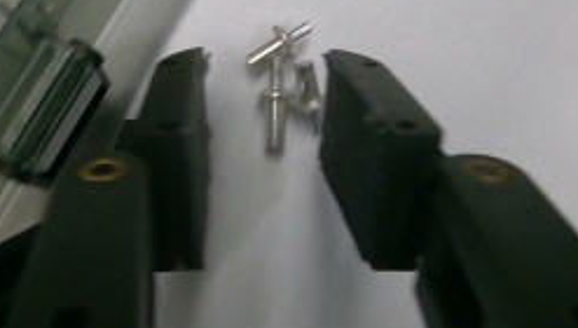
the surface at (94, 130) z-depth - 4.3 inches.
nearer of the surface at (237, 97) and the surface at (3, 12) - The surface at (3, 12).
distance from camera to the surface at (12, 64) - 2.8 inches.
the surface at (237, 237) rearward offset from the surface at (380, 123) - 1.4 inches.
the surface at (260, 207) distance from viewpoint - 4.6 inches.
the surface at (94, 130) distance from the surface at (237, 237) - 1.6 inches.
